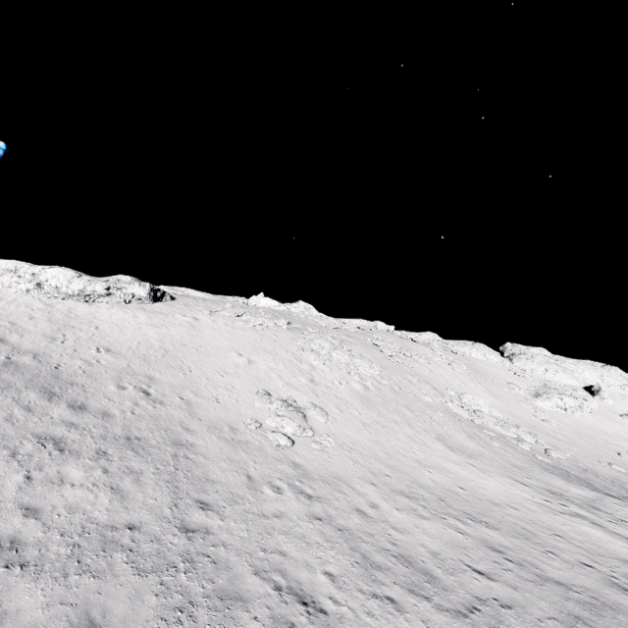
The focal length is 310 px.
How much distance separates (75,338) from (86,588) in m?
16.2

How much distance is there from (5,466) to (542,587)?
16435 millimetres

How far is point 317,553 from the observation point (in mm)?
8930

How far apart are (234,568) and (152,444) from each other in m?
5.74

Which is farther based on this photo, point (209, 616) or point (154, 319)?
point (154, 319)

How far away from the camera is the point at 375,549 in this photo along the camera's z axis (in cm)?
982

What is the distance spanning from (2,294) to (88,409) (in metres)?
17.9

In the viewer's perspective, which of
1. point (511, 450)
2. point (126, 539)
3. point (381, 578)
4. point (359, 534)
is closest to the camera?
point (126, 539)

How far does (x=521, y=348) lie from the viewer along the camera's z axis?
66.0m

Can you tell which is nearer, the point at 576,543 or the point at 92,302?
the point at 576,543

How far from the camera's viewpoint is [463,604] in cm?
855

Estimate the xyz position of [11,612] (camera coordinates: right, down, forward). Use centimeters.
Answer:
(-526, 519, 545)

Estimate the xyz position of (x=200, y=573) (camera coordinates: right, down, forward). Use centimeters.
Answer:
(-263, 603, 729)

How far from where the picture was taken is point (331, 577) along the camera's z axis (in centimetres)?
823

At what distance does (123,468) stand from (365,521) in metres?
8.32

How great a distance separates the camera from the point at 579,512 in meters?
16.7

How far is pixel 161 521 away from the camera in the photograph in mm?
8438

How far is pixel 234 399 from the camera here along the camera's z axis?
1719 cm

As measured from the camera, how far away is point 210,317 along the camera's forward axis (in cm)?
3008

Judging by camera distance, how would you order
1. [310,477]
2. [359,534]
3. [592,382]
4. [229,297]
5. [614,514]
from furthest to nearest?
[592,382]
[229,297]
[614,514]
[310,477]
[359,534]

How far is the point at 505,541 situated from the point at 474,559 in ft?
8.93

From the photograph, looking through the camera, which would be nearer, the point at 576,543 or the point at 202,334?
the point at 576,543

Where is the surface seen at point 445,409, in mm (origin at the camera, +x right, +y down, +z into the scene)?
(10915, 7912, 25969)
